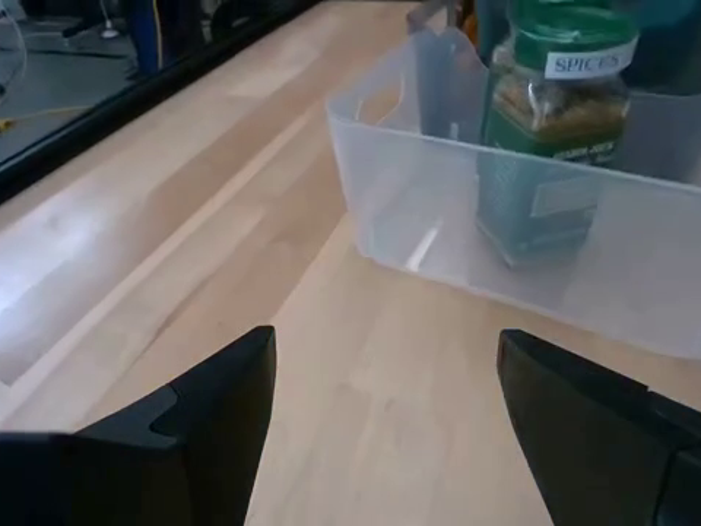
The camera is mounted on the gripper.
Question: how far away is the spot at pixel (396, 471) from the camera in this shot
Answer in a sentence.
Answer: It's about 6.9 inches away.

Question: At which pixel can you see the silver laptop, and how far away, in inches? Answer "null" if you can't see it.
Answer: null

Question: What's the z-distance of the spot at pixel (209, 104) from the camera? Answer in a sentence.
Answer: The spot at pixel (209, 104) sits about 17.2 inches away.

